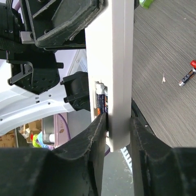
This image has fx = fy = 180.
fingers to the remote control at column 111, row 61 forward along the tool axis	0.5 inches
